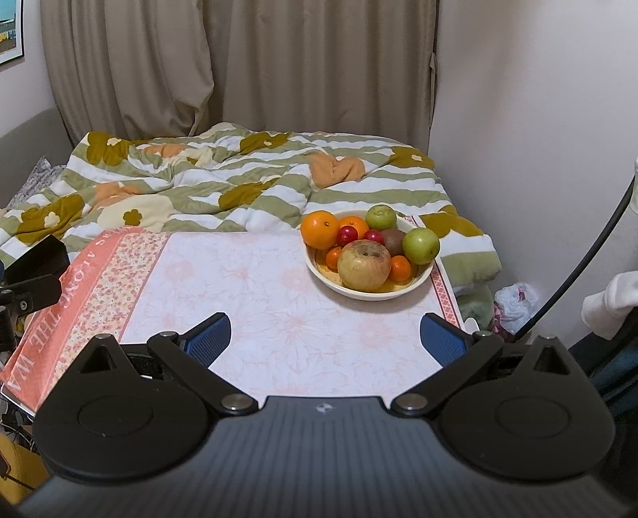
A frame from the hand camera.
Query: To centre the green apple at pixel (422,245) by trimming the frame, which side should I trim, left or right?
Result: left
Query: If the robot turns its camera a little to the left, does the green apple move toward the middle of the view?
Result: no
